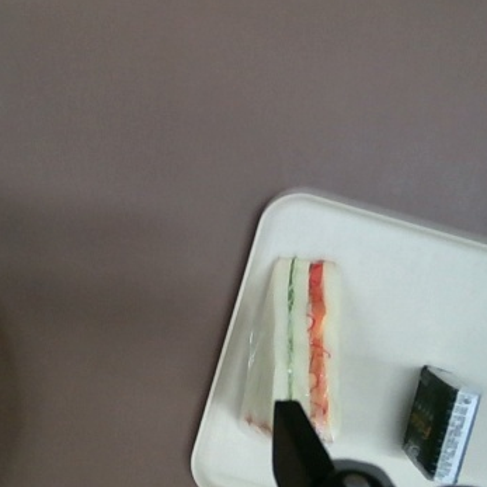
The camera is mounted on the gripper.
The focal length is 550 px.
In a left-to-right mirrored copy of this picture, which half holds the small black packet at (439, 421): right or left?
left
If the small black packet at (439, 421) and the sandwich exchange spots in this image, where does the small black packet at (439, 421) sit relative to the sandwich, left or right?
left
